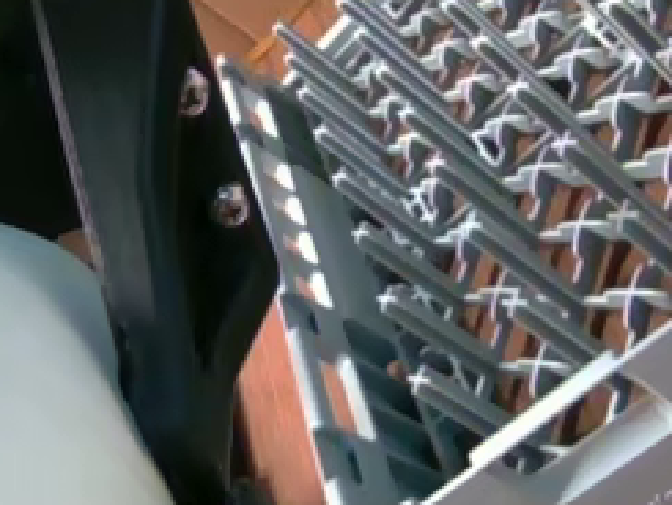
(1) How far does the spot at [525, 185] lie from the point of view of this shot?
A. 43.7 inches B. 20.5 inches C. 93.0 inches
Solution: B
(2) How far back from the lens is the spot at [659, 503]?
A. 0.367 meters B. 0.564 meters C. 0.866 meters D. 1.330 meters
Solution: A
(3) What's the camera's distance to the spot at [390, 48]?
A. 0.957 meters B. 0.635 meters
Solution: B
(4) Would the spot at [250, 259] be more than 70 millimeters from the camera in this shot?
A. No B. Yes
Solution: B
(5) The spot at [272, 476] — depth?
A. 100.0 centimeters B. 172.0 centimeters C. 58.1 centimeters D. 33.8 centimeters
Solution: C
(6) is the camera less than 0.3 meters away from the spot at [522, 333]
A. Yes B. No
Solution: B
